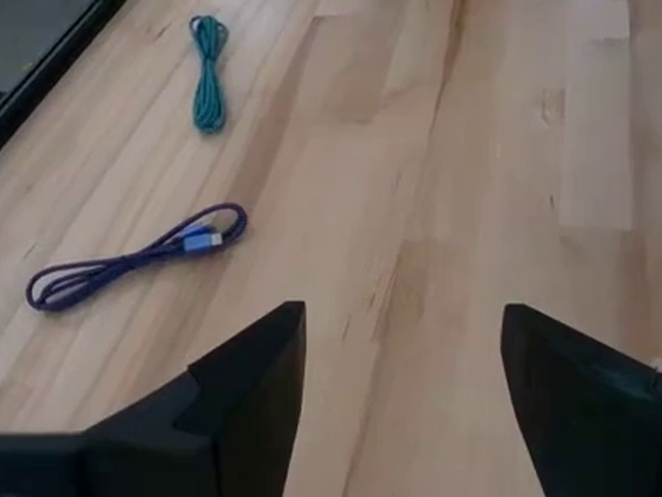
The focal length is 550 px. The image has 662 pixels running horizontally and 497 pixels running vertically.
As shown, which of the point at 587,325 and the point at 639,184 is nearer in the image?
the point at 587,325

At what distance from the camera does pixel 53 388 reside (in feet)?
1.111

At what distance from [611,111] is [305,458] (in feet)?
0.994

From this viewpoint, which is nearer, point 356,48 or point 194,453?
point 194,453

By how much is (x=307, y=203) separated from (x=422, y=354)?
14.0cm

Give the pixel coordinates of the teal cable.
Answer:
(206, 72)

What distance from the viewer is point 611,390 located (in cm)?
6.8

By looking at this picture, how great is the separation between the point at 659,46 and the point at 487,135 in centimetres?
15.6

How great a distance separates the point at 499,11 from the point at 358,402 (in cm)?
36.2

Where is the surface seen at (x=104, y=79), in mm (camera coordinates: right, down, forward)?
(-218, -164, 541)

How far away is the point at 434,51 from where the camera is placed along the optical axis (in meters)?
0.452

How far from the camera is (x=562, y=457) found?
0.081 m

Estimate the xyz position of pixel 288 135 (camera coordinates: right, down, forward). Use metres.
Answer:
(-0.032, -0.088, 0.431)

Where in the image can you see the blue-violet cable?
(138,259)

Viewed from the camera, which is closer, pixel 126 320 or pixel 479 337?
pixel 479 337

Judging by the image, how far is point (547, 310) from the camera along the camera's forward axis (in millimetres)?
295

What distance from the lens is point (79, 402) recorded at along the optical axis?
329 millimetres

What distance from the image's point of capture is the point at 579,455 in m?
0.076

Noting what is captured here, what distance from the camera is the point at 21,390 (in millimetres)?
343
